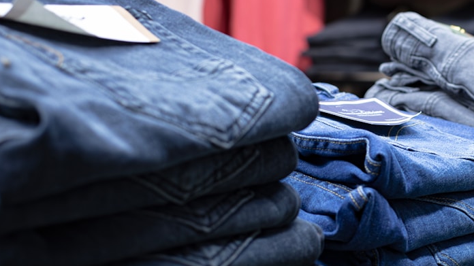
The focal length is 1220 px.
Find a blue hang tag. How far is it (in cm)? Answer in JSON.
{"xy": [366, 111], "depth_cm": 119.2}
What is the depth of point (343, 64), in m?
3.23
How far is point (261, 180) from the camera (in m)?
0.95
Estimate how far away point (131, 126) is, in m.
0.86
